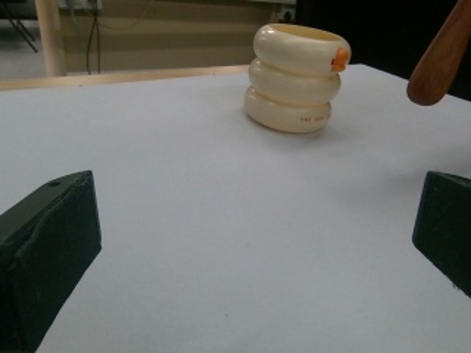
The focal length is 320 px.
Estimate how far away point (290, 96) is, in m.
0.33
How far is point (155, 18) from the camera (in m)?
1.50
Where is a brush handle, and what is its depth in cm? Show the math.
Position in the image: (436, 69)
Endpoints: (431, 42), (461, 57)
Size in the image = sqrt((461 - 431)^2 + (57 - 42)^2) = 34 px
Physical size: about 2.5 cm
Distance = focal length * physical size / size in the image = 320 * 2.5 / 34 = 23.5 cm
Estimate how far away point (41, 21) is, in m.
1.52
